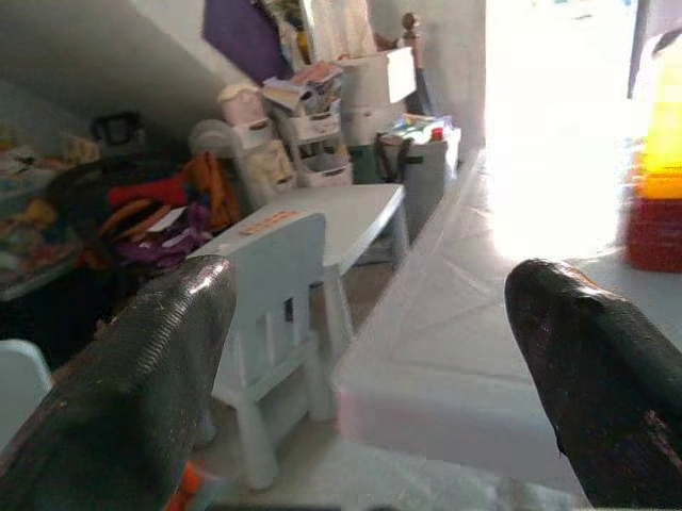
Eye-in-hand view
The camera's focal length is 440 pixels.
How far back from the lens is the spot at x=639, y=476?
6.2 centimeters from the camera.
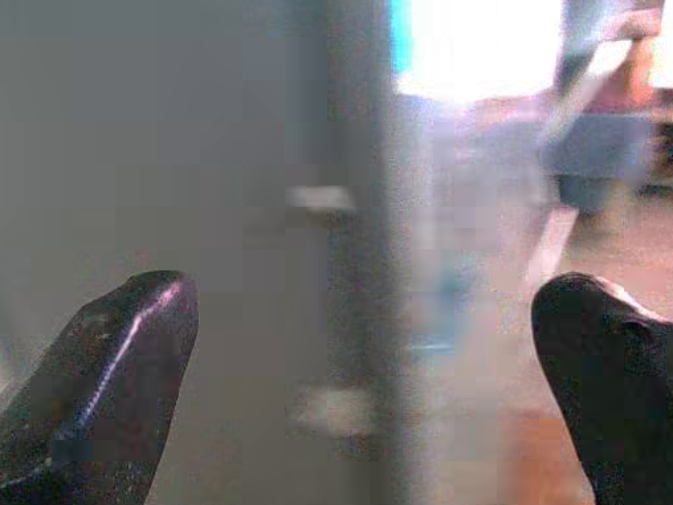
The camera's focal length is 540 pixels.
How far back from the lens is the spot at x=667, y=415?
6.4 centimeters from the camera.
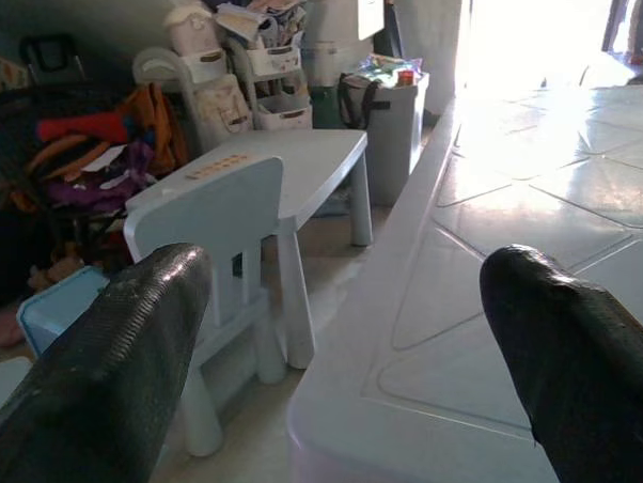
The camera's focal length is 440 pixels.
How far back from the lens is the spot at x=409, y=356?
20.1 centimeters from the camera.
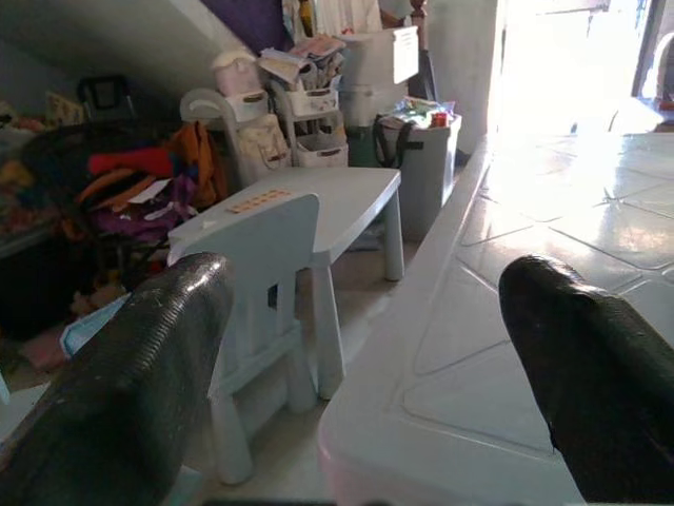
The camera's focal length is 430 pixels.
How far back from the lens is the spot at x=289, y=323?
100.7 centimeters from the camera.
